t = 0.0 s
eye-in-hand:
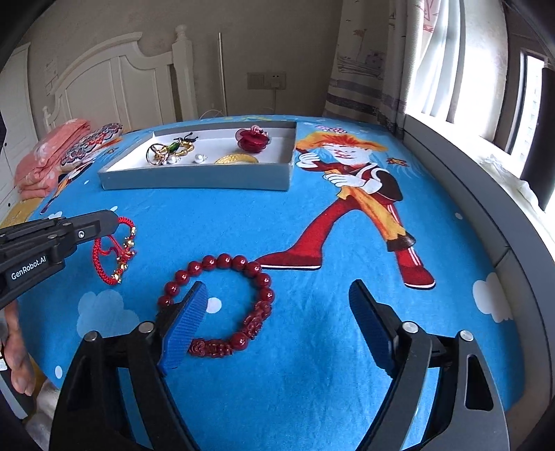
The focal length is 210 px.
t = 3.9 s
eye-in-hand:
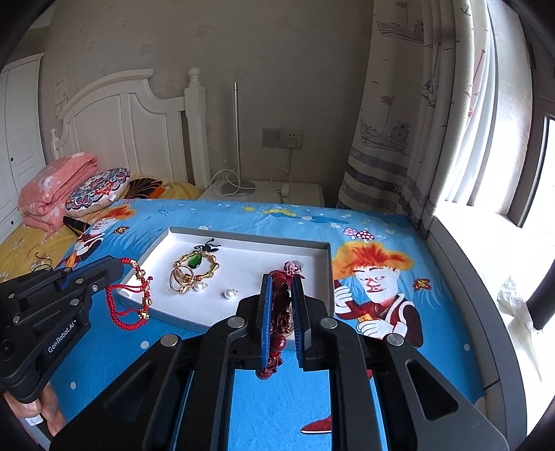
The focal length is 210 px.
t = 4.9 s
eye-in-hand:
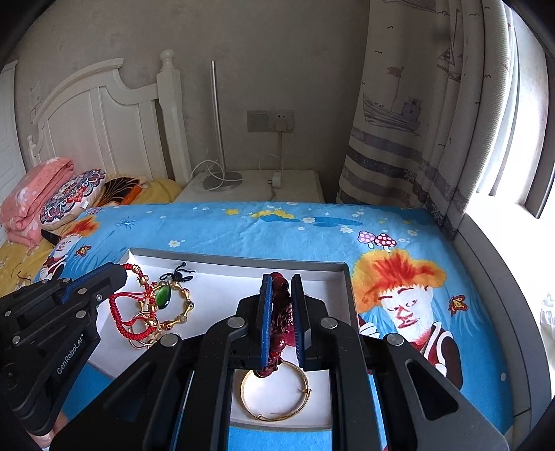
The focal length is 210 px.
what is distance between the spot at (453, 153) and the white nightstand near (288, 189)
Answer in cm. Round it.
Roughly 53 cm.
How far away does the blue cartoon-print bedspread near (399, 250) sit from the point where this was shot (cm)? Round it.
Roughly 28 cm.
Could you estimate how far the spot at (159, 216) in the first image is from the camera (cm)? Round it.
Roughly 20 cm.
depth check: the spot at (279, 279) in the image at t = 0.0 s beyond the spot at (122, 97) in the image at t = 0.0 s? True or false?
False.
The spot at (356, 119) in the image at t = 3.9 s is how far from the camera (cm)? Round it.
Roughly 78 cm.
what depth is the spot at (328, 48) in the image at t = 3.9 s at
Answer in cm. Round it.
Roughly 62 cm.
